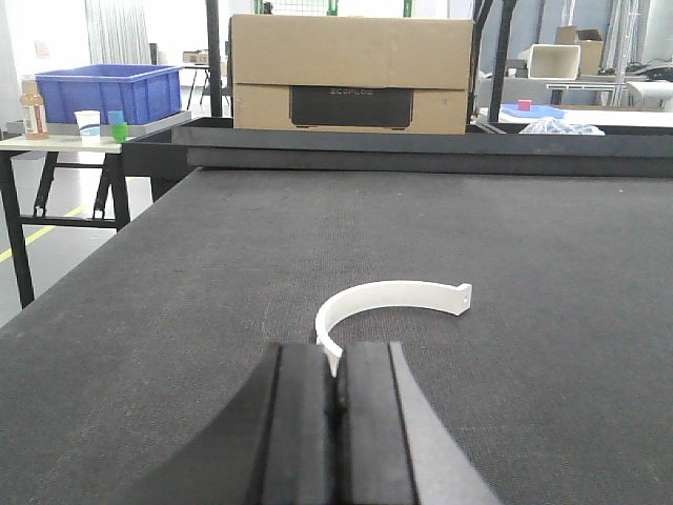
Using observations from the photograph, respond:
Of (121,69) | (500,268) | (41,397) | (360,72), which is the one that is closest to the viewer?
(41,397)

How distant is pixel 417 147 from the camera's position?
1022 millimetres

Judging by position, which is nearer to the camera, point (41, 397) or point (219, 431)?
point (219, 431)

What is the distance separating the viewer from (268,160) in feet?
3.41

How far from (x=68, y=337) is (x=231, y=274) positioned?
6.97 inches

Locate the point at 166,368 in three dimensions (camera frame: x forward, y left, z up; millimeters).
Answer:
(406, 123, -108)

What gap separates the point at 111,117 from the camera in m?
1.50

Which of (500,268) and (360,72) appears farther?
(360,72)

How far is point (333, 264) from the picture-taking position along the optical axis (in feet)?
1.97

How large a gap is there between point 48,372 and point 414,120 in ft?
2.67

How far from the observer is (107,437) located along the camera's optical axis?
335 millimetres

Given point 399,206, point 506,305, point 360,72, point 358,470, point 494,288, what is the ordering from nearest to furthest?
1. point 358,470
2. point 506,305
3. point 494,288
4. point 399,206
5. point 360,72

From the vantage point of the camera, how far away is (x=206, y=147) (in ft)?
3.40

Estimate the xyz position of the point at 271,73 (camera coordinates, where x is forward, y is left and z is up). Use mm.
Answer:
(1016, 102, 309)

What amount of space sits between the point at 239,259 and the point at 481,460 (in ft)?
1.21

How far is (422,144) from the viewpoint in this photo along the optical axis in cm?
102.0

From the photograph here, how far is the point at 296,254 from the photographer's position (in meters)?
0.63

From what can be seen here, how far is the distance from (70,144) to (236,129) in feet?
2.40

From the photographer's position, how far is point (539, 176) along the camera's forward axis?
40.53 inches

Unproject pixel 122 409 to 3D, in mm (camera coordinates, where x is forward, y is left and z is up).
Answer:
(360, 139, -124)

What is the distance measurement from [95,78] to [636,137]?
144.4cm

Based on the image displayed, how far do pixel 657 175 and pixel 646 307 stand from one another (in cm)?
64.1

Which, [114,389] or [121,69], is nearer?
[114,389]
